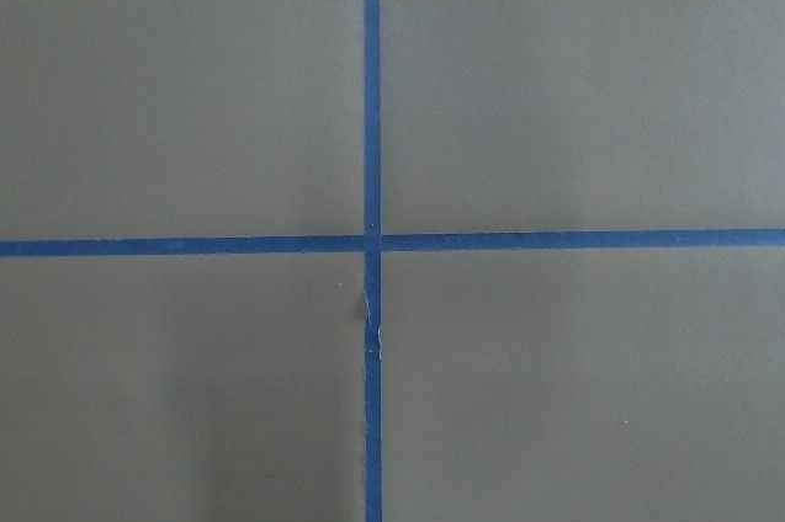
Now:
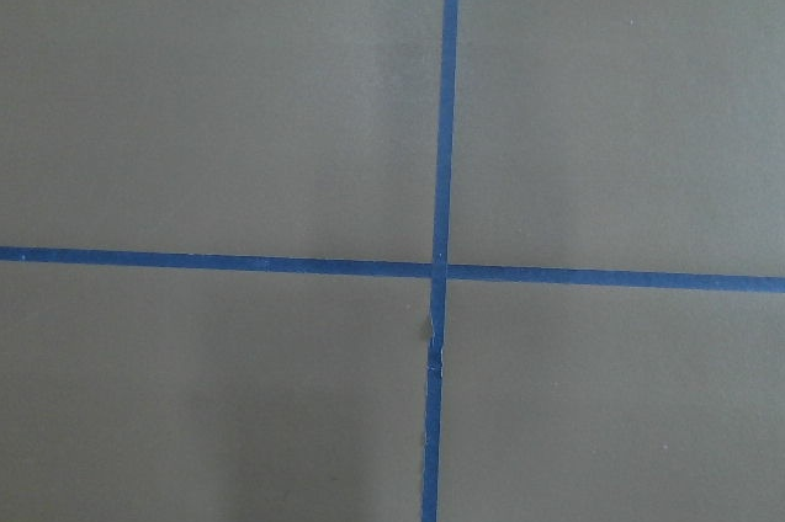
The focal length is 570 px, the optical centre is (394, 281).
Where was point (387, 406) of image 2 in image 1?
[323, 394]
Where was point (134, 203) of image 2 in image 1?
[32, 186]
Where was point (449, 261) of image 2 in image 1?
[382, 231]
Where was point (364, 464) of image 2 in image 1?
[300, 458]
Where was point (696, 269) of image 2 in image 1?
[655, 224]
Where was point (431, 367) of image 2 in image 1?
[369, 349]
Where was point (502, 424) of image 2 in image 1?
[448, 406]
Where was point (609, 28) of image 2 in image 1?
out of view
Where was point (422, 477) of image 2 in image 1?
[364, 468]
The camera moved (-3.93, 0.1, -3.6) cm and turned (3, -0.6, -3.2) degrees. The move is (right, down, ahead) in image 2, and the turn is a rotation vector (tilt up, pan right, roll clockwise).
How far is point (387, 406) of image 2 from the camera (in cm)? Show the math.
In image 1: (323, 394)
Lens distortion: small
With the camera's turn undone = (323, 394) rotated by (-3, 0.6, 3.2) degrees = (321, 421)
Parallax in x = 321 - 387 = -66 px
Pixels from centre = 321 - 394 = -73 px
Depth = (focal length * move right - pixels from centre * move ahead) / parallax = (570 * (-3.93) - (-73) * (-3.6)) / (-66) = (-2240.1 - 262.8) / (-66) = -2502.9 / (-66) = 37.9 cm
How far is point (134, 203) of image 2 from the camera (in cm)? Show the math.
In image 1: (32, 186)
Lens distortion: small
With the camera's turn undone = (32, 186) rotated by (-3, 0.6, 3.2) degrees = (48, 197)
Parallax in x = 48 - 134 = -86 px
Pixels from centre = 48 - 394 = -346 px
Depth = (focal length * move right - pixels from centre * move ahead) / parallax = (570 * (-3.93) - (-346) * (-3.6)) / (-86) = (-2240.1 - 1245.6) / (-86) = -3485.7 / (-86) = 40.5 cm
